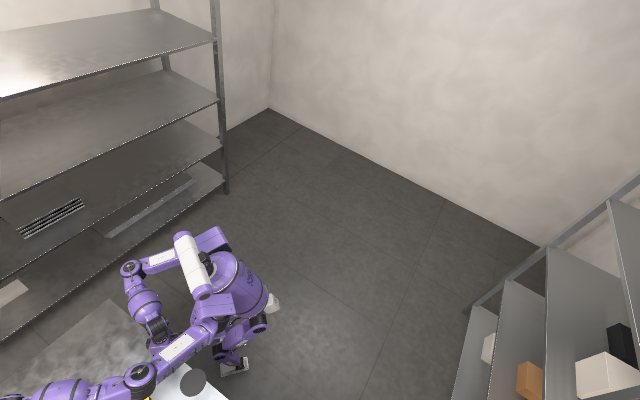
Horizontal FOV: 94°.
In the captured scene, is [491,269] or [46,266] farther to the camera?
[491,269]

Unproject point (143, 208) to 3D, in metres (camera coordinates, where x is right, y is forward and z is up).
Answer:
(-1.623, 2.755, -0.078)

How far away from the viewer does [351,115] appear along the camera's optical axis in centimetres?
419.5

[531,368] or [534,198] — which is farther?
[534,198]

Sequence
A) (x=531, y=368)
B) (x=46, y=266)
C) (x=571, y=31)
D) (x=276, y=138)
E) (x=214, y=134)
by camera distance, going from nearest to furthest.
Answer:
1. (x=531, y=368)
2. (x=46, y=266)
3. (x=571, y=31)
4. (x=214, y=134)
5. (x=276, y=138)

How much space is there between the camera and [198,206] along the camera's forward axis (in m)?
3.301

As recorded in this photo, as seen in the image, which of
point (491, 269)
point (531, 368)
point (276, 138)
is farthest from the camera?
point (276, 138)

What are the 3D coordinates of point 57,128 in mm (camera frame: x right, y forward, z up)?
(-1759, 2008, 479)

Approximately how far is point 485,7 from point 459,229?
239.9 centimetres

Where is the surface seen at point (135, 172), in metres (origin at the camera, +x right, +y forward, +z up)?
(-1.555, 2.524, 0.232)

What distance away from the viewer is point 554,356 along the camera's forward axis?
157.1 cm

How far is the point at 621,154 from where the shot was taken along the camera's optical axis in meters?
2.890

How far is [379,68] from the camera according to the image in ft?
11.900

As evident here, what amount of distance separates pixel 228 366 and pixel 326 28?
12.277 feet

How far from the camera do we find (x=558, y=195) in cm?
338.6

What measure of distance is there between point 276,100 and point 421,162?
242.6 cm

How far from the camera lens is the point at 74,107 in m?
2.184

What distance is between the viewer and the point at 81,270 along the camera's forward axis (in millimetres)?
2368

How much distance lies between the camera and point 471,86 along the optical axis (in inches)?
127.01

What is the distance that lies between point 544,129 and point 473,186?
99.7cm

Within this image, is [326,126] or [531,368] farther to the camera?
[326,126]

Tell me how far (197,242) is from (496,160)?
3.432 metres

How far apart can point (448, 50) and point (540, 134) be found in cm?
130.8
